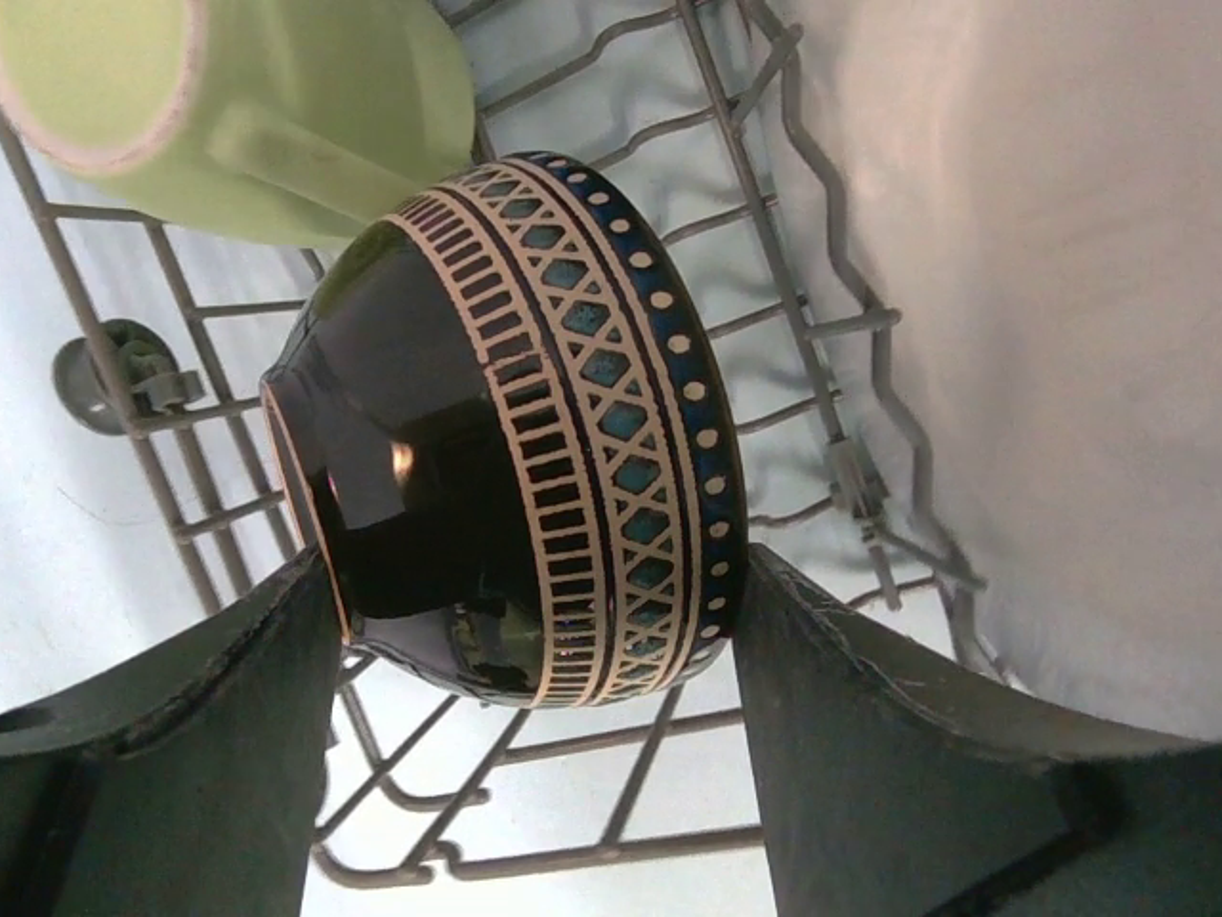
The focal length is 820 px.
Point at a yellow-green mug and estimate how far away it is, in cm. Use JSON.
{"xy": [258, 115], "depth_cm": 16.5}
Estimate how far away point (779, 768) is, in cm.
11.0
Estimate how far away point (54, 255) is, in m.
0.206
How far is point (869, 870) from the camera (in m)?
0.078
